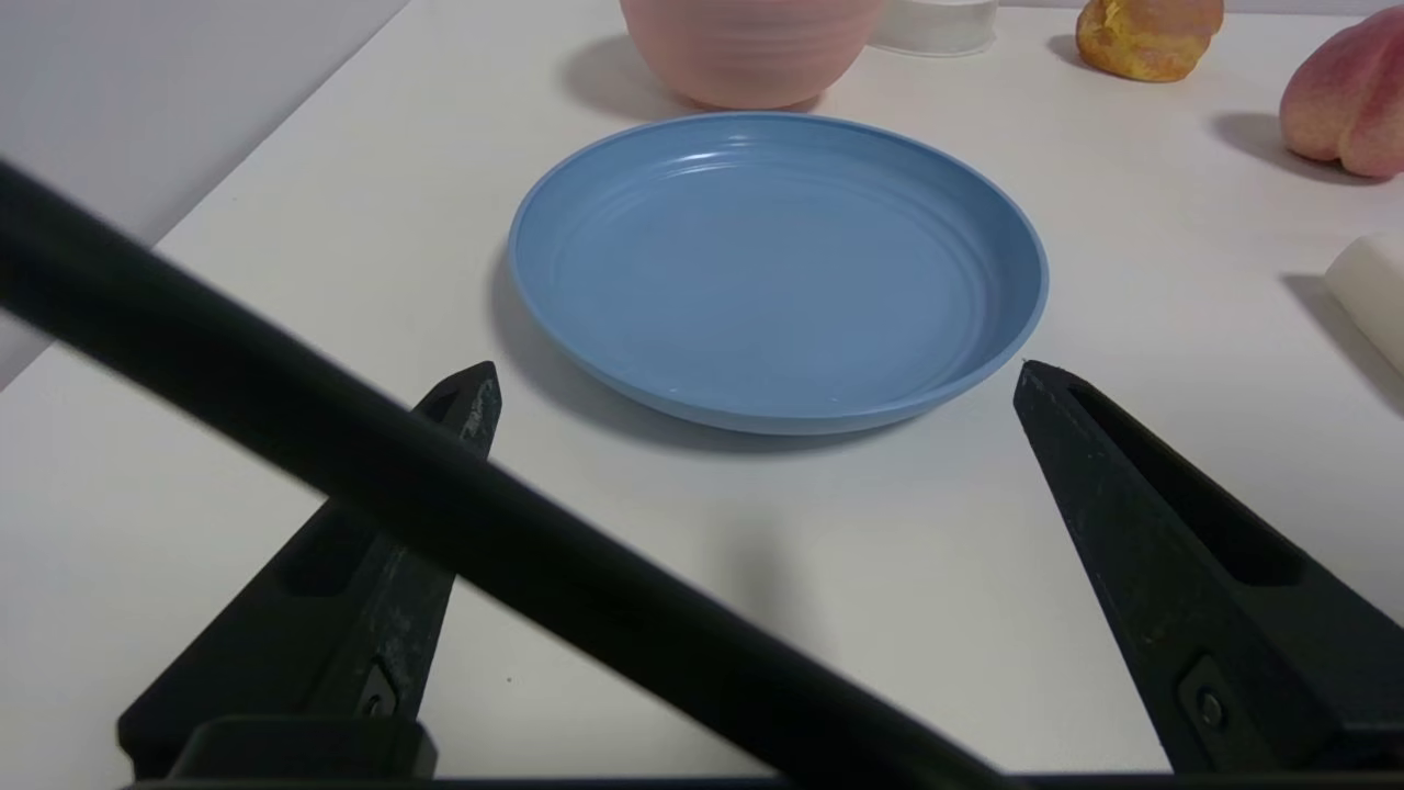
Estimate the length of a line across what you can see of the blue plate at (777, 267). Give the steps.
Physical size: about 19.5 cm
Edge pixels: (514, 273), (1046, 273)
Size in pixels = 1046 - 514 = 532 px
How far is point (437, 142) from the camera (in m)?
0.378
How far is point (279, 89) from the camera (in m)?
0.398
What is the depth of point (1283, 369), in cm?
26.1
